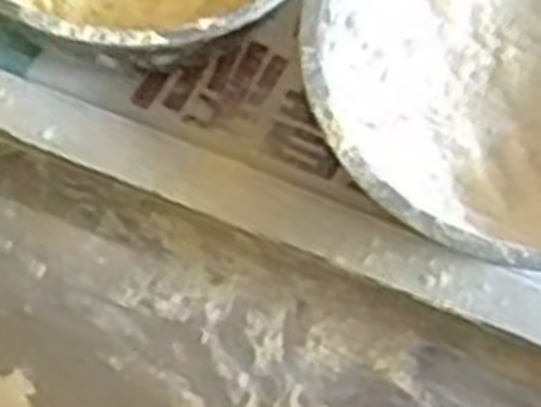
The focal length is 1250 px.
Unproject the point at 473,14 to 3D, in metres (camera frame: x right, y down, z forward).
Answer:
(0.117, -0.109, 0.712)

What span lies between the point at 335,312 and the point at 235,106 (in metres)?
0.127

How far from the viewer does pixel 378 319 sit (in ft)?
2.266

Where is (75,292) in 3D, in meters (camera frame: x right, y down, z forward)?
(-0.108, 0.049, 0.696)

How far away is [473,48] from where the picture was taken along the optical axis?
2.333 ft

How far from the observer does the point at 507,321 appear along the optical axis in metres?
0.632

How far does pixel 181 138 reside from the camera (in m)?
0.673

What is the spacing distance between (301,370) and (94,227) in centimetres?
14.5

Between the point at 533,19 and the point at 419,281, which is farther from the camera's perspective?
the point at 533,19

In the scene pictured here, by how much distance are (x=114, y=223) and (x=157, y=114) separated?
7.2 cm

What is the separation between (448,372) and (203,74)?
0.213 m

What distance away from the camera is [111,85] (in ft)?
2.267

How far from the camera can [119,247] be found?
2.325ft

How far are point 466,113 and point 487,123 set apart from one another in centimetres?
1.3

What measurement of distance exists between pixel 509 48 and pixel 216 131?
17.3 centimetres

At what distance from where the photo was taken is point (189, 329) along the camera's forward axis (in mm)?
689

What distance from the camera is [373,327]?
68.9 centimetres

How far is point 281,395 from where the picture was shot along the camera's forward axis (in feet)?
2.212

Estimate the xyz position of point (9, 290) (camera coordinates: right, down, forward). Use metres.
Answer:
(-0.144, 0.048, 0.694)
